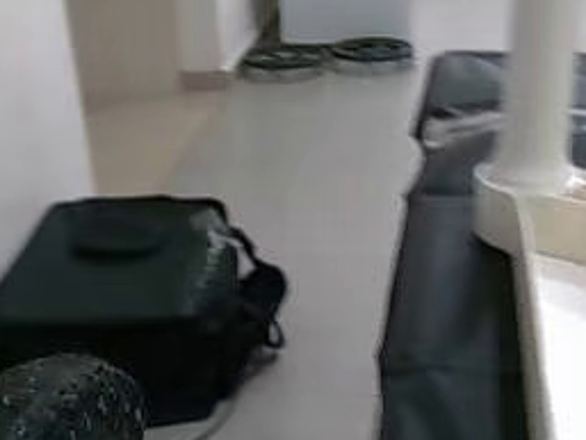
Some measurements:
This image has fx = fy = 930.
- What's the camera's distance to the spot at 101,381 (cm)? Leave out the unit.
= 9.6
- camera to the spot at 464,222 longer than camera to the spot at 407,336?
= Yes
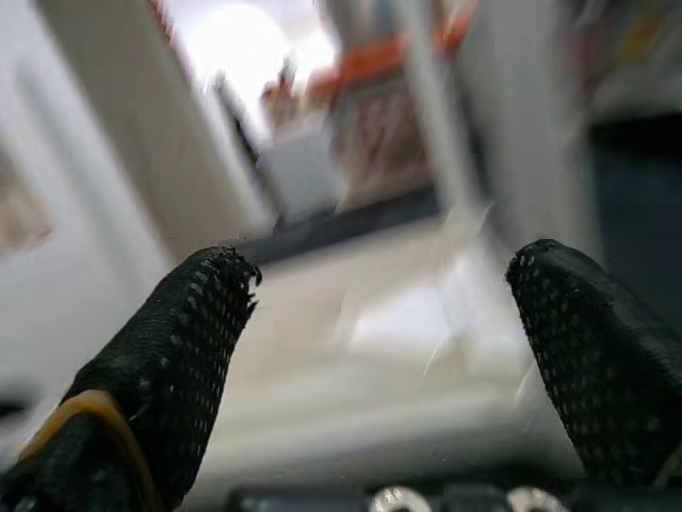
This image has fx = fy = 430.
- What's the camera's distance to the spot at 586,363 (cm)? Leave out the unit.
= 7.0
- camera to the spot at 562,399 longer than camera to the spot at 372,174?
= No
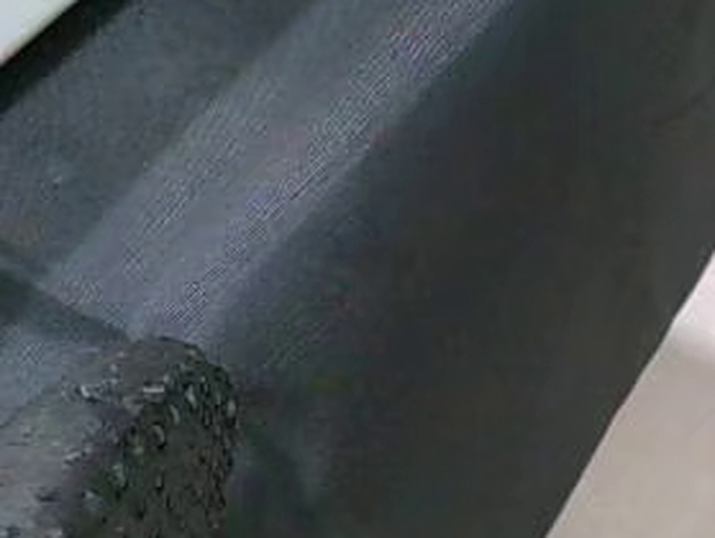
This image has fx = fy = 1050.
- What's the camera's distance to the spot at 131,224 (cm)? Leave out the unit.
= 15.4
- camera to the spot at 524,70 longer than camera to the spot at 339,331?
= Yes
